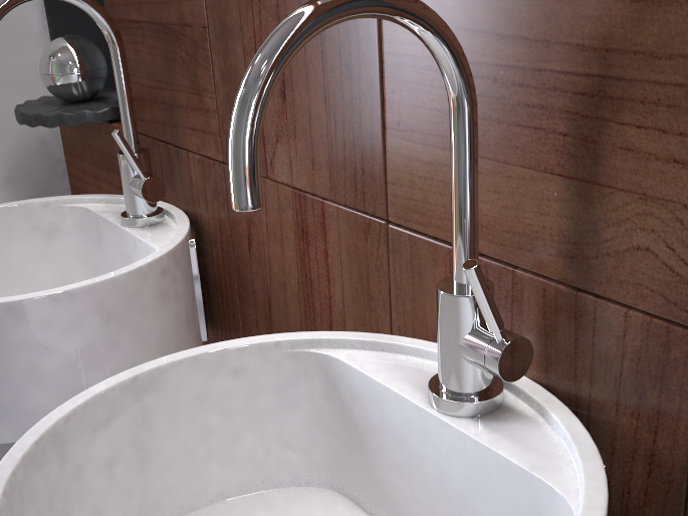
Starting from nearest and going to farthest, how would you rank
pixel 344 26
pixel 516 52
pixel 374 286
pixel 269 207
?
pixel 516 52, pixel 344 26, pixel 374 286, pixel 269 207

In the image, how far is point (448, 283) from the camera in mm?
659

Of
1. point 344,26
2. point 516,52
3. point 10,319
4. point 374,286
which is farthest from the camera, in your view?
point 10,319

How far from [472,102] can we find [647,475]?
281 mm

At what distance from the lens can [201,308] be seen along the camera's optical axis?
112 centimetres

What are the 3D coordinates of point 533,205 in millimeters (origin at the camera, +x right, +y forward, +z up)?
(135, 646, 37)

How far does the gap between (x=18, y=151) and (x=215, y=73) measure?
2.18ft

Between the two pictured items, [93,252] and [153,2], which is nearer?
[153,2]

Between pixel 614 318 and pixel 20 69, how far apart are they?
120 centimetres

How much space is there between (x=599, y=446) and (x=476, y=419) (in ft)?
0.29

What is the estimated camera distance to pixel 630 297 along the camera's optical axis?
0.59 metres

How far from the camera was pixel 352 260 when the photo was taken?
865 millimetres

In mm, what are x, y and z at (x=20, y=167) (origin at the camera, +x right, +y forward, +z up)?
(-562, 1531, 158)

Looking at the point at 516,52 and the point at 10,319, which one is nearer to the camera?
the point at 516,52

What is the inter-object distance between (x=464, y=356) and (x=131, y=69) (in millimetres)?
753

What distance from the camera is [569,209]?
618 millimetres

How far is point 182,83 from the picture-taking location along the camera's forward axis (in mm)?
1087

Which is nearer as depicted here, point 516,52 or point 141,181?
point 516,52

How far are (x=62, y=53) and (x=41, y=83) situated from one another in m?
0.21

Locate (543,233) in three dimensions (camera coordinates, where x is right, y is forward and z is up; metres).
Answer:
(0.14, 0.64, 0.02)

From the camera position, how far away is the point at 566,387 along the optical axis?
2.17 feet

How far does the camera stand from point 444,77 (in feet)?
1.95

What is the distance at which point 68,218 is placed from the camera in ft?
4.21
